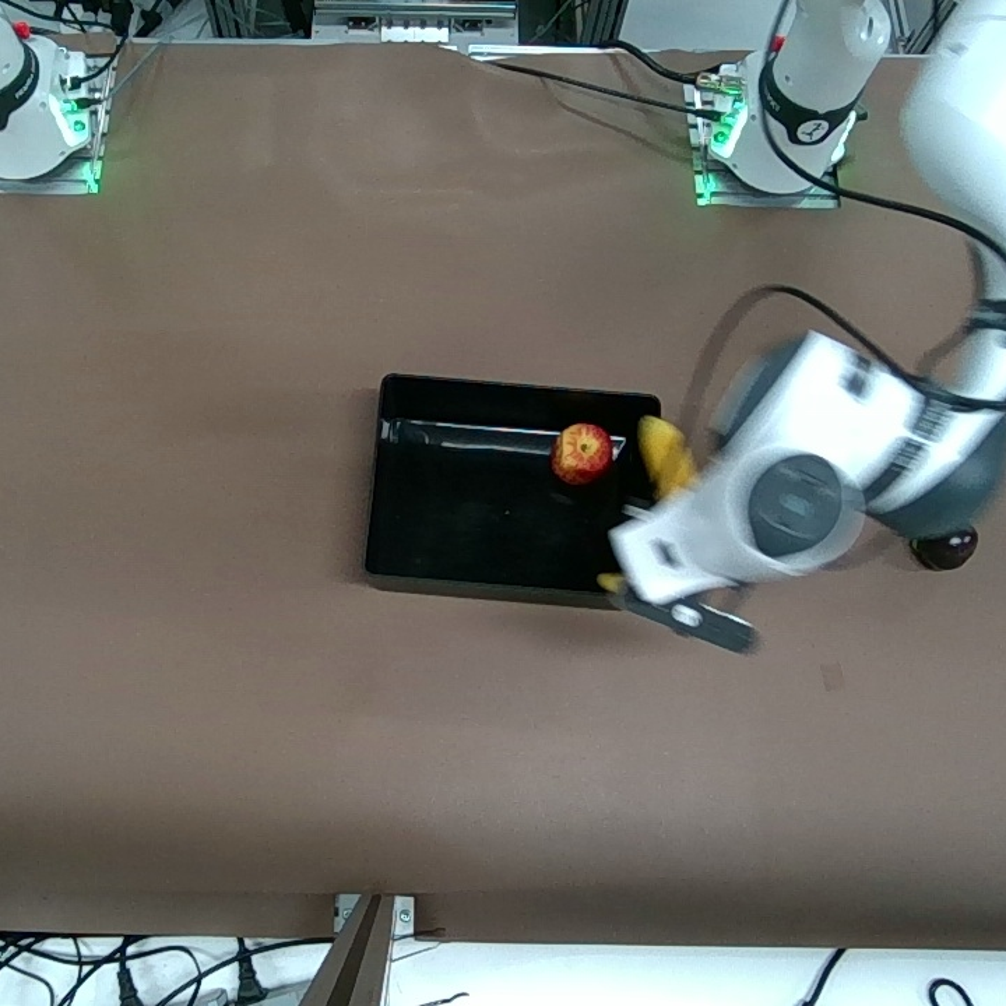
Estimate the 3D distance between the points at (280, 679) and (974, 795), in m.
0.780
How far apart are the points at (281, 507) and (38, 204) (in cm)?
56.1
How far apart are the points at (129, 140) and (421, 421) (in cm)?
59.1
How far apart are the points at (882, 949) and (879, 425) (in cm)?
66.3
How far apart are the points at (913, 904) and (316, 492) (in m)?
0.796
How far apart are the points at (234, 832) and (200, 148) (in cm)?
91.0
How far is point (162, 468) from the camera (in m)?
1.128
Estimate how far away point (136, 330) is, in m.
1.189
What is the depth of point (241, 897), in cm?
96.7
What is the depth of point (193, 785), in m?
1.007
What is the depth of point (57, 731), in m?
1.026
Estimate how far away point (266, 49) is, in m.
1.325
